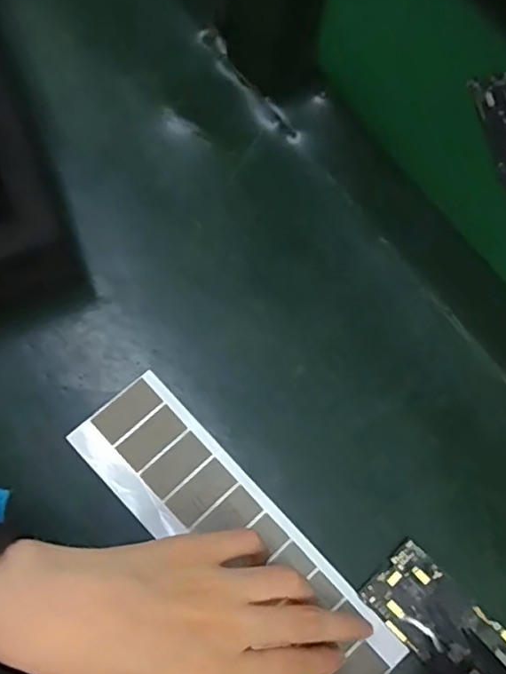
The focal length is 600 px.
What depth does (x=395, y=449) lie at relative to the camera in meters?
0.353

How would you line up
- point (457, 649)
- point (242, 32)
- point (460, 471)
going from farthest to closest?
point (242, 32) → point (460, 471) → point (457, 649)

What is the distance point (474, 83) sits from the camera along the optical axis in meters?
0.443

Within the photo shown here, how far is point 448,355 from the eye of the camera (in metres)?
0.375

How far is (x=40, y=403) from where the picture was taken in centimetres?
35.6

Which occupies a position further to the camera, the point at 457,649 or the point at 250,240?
the point at 250,240

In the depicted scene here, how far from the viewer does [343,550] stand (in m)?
0.331

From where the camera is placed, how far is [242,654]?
0.262 meters

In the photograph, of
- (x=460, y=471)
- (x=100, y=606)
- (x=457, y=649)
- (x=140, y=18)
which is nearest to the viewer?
(x=100, y=606)

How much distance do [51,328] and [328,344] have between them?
17.2 centimetres

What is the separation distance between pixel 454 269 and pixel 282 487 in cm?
17.7

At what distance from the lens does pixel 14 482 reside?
1.105ft

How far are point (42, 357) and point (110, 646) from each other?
0.610 ft

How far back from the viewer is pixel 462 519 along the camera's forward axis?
0.342 meters

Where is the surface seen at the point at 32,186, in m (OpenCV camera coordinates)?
(-0.125, -0.083, 0.349)

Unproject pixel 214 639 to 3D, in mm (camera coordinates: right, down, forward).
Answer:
(-17, 138, 258)

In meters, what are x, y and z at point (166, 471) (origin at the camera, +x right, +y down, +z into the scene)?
(-0.051, 0.079, 0.343)

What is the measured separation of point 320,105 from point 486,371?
20.6 cm

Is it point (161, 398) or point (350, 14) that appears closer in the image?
point (161, 398)

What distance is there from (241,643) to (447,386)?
0.644 feet

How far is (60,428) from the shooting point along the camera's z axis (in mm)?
348

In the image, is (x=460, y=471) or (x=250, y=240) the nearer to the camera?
(x=460, y=471)

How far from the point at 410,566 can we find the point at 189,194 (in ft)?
0.882
